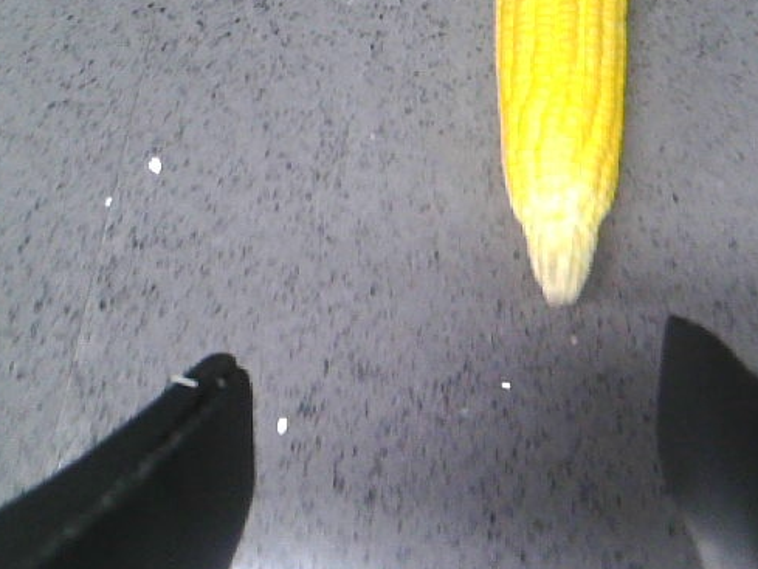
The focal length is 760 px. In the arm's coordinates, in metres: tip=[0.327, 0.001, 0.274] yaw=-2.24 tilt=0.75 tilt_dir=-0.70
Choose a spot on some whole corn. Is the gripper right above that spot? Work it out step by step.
Whole corn: at (561, 44)
Where the gripper would land: (453, 465)
Gap right in the image ~ 0.041 m
Gap up in the image ~ 0.137 m
Image right, in the arm's axes = (cos(yaw), sin(yaw)) = (cos(-2.24), sin(-2.24)) = (-0.620, -0.784)
Image up, in the arm's axes = (-sin(yaw), cos(yaw)) = (0.784, -0.620)
Move = gap right * image right + gap up * image up = 0.041 * (-0.620, -0.784) + 0.137 * (0.784, -0.620) = (0.082, -0.117) m
Goal = tip + move = (0.327, 0.001) + (0.082, -0.117) = (0.409, -0.116) m
Distance to move = sqrt(0.082**2 + (-0.117)**2) = 0.143 m
Lined up (within 0.02 m)? 0.143 >= 0.02, so no
